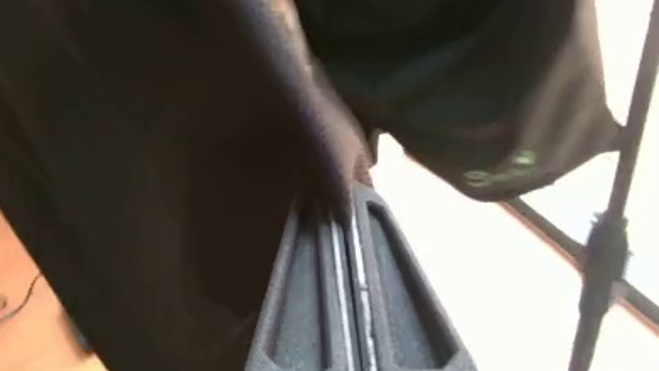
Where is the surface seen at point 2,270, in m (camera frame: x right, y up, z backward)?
(-1.056, -0.273, -1.659)

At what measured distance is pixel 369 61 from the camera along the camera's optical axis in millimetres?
559

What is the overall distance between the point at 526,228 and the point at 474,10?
98.8cm

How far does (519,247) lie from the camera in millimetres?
1341

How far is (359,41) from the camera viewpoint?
547 millimetres

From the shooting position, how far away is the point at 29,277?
1.617 m

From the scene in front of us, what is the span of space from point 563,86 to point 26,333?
4.933 feet

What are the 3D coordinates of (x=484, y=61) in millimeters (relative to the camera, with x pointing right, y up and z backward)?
(142, 114, -522)

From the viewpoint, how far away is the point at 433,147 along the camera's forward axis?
613 millimetres

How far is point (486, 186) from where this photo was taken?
638 millimetres

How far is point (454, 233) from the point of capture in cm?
142.1

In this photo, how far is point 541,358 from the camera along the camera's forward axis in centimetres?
112.0

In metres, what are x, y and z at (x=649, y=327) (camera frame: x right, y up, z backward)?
(0.647, -0.291, -1.120)

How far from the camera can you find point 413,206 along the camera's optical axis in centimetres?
153.4
